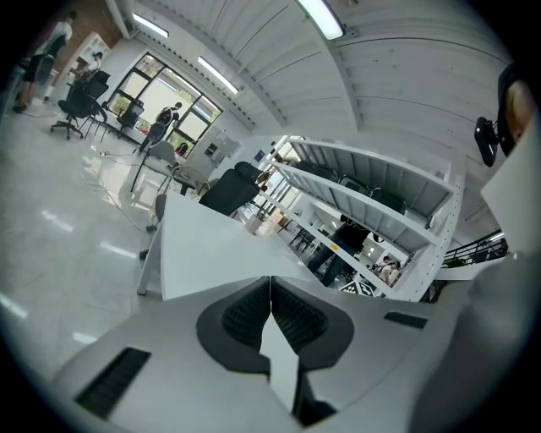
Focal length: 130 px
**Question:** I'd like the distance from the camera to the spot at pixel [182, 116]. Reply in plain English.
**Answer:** Close to 3.39 metres.

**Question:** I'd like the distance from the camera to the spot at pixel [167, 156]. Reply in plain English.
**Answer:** Close to 1.76 metres.

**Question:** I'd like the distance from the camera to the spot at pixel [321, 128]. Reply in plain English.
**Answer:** Close to 2.37 metres.

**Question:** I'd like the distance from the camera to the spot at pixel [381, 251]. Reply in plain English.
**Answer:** Close to 5.46 metres.

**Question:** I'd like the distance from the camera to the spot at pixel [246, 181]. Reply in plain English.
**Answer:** Close to 1.27 metres.

